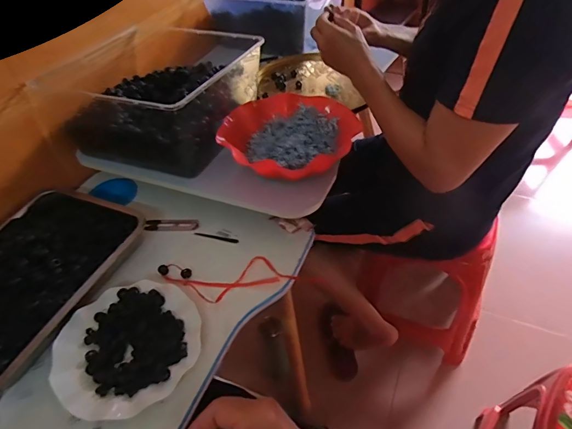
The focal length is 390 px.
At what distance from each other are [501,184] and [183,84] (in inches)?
25.88

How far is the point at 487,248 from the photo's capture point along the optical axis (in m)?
0.877

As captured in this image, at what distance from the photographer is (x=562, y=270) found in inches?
52.81

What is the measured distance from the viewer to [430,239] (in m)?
0.913

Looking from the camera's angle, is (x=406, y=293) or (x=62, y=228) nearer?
(x=62, y=228)

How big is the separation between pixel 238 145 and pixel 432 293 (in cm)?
72.3

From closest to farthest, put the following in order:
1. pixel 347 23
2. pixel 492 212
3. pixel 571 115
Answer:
pixel 347 23, pixel 492 212, pixel 571 115

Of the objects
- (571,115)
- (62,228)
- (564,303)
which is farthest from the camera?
(571,115)

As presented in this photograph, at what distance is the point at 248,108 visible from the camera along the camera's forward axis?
0.698 meters

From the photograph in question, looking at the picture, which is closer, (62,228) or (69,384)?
(69,384)

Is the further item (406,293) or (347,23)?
(406,293)

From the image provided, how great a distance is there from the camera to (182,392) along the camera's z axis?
0.485 meters

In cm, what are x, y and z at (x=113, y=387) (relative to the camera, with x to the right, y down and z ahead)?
(-21.0, 21.1, 47.2)

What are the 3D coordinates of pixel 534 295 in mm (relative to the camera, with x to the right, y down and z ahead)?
(835, 271, 1302)

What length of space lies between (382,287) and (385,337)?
149mm

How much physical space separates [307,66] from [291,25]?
10.1 cm

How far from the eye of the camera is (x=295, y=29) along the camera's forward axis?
93.9cm

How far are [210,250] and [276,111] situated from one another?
1.090 feet

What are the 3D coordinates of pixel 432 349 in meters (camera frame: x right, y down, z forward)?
(0.421, 0.389, 1.116)

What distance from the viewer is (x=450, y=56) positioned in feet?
1.810

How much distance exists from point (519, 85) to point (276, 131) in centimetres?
37.2

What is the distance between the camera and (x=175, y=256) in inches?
31.00

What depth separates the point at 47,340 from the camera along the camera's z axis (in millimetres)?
508
